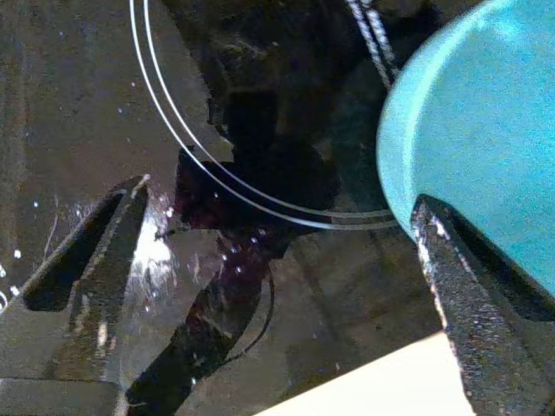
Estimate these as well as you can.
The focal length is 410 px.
What distance is there between the blue bowl @ (519,139) and the surface at (459,197)? Reply in plain English.
Straight-line distance, the blue bowl @ (519,139) to the surface at (459,197): 3.4 cm.
Report the depth value at the surface at (370,352). Use a full sentence.
The surface at (370,352) has a depth from the camera of 21.2 cm.
What's the range from the camera to the blue bowl @ (519,139)? Use a full sentence.
From the look of it, the blue bowl @ (519,139) is 18.7 cm from the camera.
I'm trying to figure out how much farther back the surface at (445,177) is than the surface at (118,2). Any idea? Use a full sentence.
How much farther the surface at (445,177) is than the surface at (118,2) from the camera: 2.5 cm.
Estimate depth: the surface at (459,197). Use a full sentence.
From the lens, the surface at (459,197) is about 19.1 cm away.
What distance is the surface at (105,103) from the camera at? Use a full sentence.
The surface at (105,103) has a depth from the camera of 17.2 cm.
